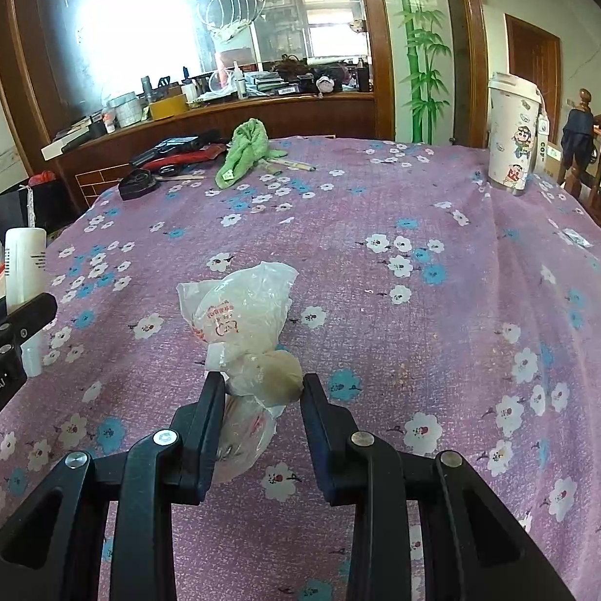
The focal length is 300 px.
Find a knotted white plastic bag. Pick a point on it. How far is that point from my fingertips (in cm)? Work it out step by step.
Where the fingertips would meet: pixel (262, 385), depth ≈ 12.9 cm
Knotted white plastic bag: pixel (236, 312), depth ≈ 12.6 cm
Forward = object depth − fingertip depth = 12.6 − 12.9 = -0.3 cm
Right of the fingertips ≈ -1.1 cm
Down from the fingertips ≈ -3.2 cm
Straight-line distance = √(forward² + right² + down²) = √((-0.3)² + (-1.1)² + (-3.2)²) = 3.4 cm
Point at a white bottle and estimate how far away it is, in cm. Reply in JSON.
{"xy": [239, 81], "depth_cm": 62.2}
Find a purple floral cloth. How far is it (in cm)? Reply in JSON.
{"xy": [470, 317], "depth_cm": 18.5}
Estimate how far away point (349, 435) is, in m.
0.08
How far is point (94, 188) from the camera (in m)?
0.97
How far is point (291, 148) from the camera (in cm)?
50.8
